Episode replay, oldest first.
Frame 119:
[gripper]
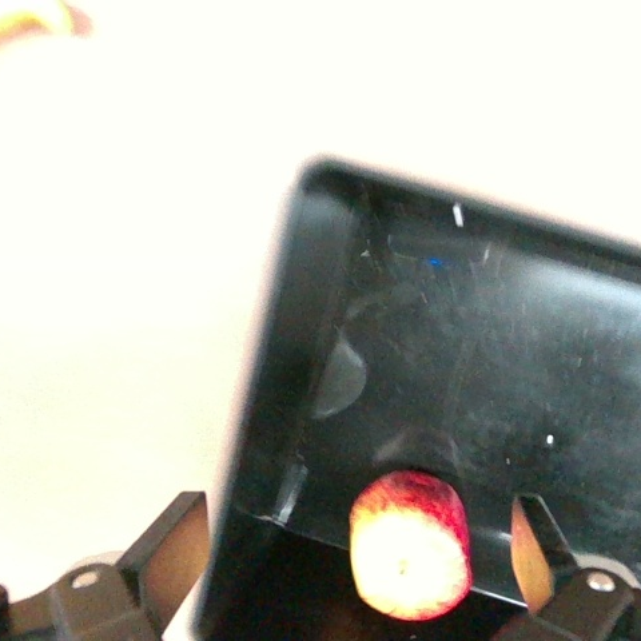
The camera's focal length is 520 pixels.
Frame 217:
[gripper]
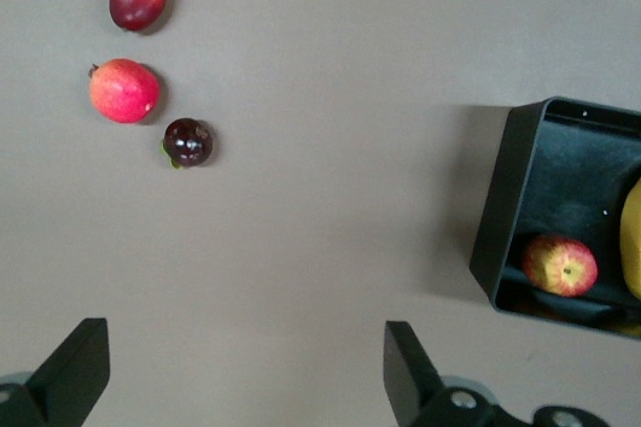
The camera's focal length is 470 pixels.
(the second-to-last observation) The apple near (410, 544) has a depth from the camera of 26.8 centimeters.
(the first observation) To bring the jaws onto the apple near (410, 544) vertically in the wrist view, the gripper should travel 6.0 centimeters down.
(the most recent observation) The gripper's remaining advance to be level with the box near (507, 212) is 35.8 centimeters.
